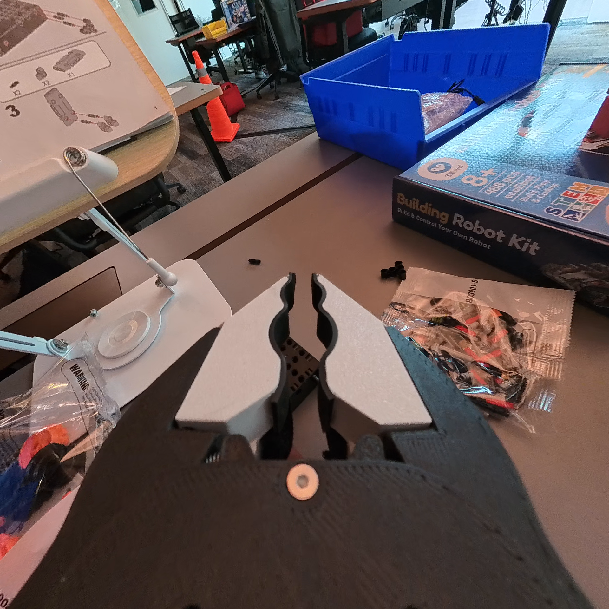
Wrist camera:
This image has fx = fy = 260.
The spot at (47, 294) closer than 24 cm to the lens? no
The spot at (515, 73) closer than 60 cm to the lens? yes
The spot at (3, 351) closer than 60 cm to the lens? yes
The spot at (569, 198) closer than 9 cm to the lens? no
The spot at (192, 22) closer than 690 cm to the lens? yes
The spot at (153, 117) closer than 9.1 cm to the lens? no
